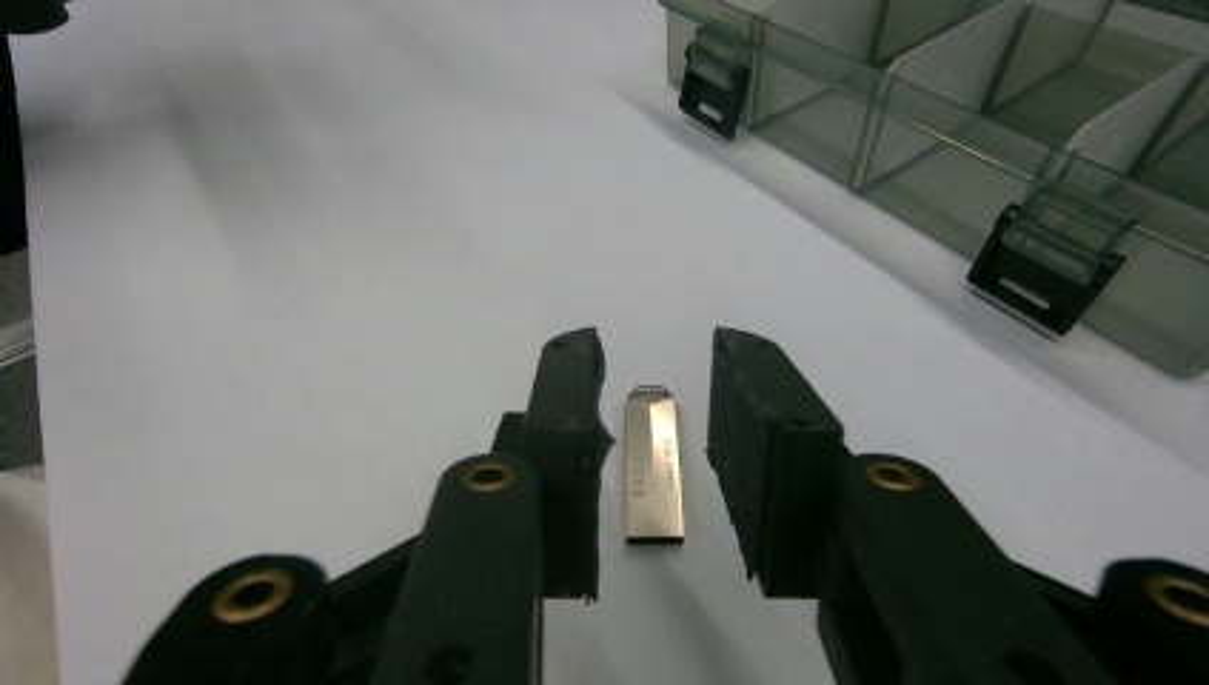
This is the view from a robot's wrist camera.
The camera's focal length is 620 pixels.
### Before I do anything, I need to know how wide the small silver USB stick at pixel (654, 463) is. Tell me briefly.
roughly 1.1 cm

